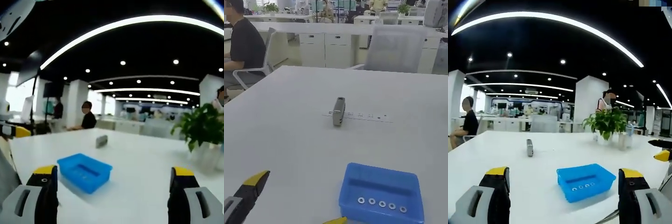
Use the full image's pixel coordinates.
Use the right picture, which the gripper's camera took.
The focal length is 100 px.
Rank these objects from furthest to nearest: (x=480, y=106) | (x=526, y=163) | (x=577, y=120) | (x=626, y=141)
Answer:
1. (x=480, y=106)
2. (x=577, y=120)
3. (x=626, y=141)
4. (x=526, y=163)

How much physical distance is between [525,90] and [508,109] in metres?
1.386

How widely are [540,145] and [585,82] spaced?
3194 mm

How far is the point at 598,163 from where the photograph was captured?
43.1 cm

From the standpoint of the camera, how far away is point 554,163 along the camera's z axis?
1.399 ft

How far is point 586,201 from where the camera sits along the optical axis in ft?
0.595

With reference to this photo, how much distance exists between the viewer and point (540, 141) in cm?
78.9

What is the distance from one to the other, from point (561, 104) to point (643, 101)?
3981 millimetres

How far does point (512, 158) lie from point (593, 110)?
3.018 m

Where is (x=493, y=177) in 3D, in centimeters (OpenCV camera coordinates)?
(-6.7, 6.1, 6.3)

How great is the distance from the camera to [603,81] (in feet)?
10.819

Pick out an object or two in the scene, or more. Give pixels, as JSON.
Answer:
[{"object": "standing person", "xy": [609, 100]}]

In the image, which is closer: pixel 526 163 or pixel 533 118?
pixel 526 163

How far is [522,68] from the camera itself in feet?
11.047

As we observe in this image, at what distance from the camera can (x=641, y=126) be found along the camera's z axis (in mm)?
1331

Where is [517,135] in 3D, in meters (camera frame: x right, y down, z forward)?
(-0.427, 0.226, 0.895)

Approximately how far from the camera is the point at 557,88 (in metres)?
5.154

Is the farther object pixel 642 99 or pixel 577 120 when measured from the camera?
pixel 577 120
